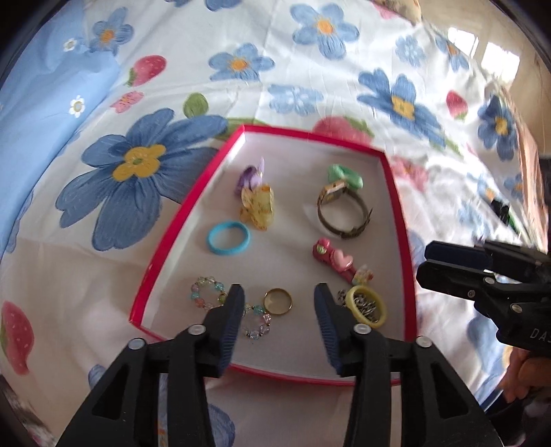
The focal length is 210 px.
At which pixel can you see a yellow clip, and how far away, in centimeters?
(258, 206), 19.4 centimeters

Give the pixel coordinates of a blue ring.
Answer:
(228, 238)

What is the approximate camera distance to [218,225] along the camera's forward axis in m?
0.200

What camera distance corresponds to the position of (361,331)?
0.074 meters

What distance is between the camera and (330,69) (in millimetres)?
389

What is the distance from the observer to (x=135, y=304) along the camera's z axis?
0.411ft

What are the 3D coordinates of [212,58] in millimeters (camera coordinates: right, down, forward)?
(-151, -405, 341)

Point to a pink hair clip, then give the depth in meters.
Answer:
(333, 257), 0.177 meters

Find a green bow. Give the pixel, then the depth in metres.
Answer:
[346,175], 0.233 metres

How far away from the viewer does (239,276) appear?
0.175 metres

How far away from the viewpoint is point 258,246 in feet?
0.634

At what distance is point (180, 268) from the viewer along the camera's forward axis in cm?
17.3

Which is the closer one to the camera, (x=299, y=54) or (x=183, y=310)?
(x=183, y=310)

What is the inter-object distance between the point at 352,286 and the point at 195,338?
0.142m

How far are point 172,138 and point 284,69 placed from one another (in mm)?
307

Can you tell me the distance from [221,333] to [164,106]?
0.416 m

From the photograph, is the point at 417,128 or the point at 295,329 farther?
the point at 417,128

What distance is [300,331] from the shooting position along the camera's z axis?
15.1cm

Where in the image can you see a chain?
(366, 305)

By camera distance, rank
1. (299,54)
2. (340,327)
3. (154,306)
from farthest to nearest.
(299,54) → (154,306) → (340,327)

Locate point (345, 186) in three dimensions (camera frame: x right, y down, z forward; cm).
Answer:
(7.4, -5.5, 22.4)

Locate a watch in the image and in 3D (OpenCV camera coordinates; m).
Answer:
(341,206), at (0.069, -0.032, 0.229)

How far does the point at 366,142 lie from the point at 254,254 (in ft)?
0.899
